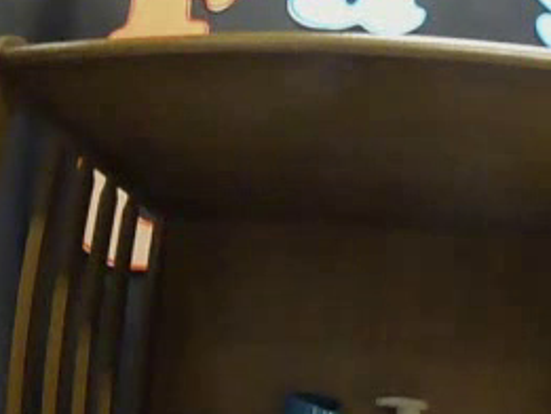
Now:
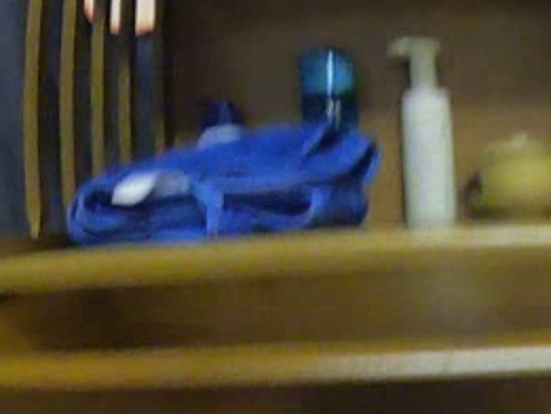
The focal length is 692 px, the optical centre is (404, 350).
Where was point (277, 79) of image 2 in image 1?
[259, 402]
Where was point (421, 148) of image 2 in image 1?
out of view
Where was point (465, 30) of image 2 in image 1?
[456, 368]
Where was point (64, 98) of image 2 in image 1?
out of view
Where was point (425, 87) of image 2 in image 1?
out of view
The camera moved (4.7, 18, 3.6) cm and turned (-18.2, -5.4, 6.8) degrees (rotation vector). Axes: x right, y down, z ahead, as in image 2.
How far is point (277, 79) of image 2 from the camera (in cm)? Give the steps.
Match in image 1: (259, 402)
Lens distortion: too large to triangulate
Depth ≈ 69.1 cm
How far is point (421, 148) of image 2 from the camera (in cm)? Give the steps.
Match in image 1: out of view, so can't triangulate
Depth ≈ 65.7 cm
